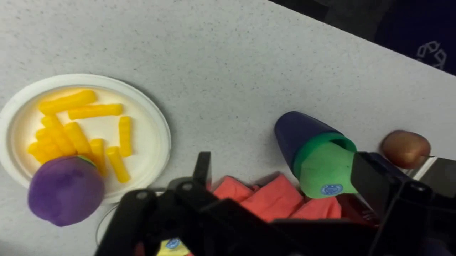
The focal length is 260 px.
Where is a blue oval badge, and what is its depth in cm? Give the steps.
Pixel: (331, 188)
Edge pixels: (321, 189), (342, 189)
Apparent size = 342 - 321 = 21 px
Physical size ≈ 2.3 cm
Distance from the camera = focal length × physical size / apparent size = 260 × 2.3 / 21 = 28.5 cm
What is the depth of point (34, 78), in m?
0.26
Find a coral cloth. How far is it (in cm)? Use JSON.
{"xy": [276, 202], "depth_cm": 39.9}
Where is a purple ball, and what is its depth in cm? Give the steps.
Pixel: (67, 184)
Edge pixels: (54, 159), (75, 223)
Apparent size = √((75 - 54)² + (223 - 159)²) = 67 px
Physical size ≈ 7.1 cm
Distance from the camera = focal length × physical size / apparent size = 260 × 7.1 / 67 = 27.6 cm
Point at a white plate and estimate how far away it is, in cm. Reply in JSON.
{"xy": [21, 116], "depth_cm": 26.8}
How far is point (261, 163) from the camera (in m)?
0.41
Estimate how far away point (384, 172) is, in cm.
12.9
